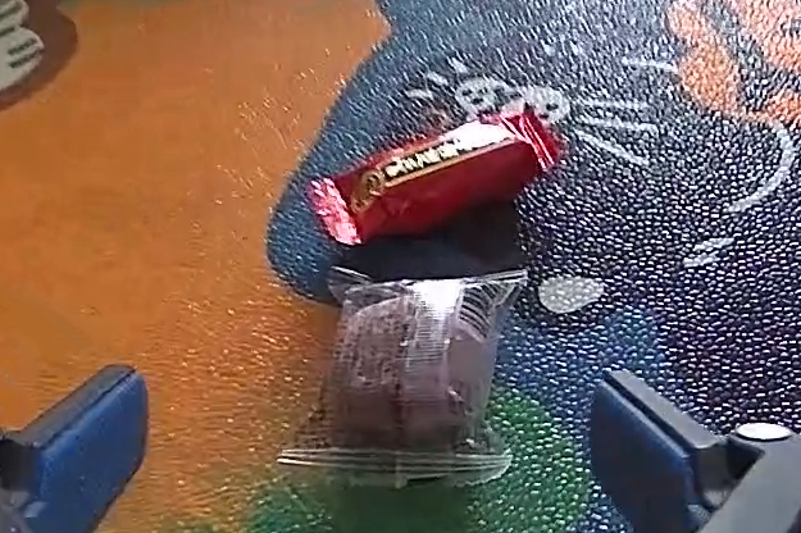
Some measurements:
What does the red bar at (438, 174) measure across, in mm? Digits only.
25
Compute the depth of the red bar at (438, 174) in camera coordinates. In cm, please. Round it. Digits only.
27
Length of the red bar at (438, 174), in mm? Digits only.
72
